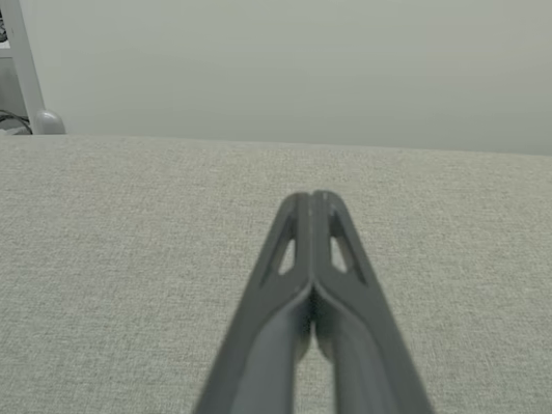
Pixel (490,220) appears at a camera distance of 364 millimetres.
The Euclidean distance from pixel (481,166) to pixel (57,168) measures 363 millimetres.
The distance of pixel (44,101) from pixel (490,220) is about 647 millimetres.
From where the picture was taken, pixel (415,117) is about 675 millimetres away.
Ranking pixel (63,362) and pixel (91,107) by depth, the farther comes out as pixel (91,107).
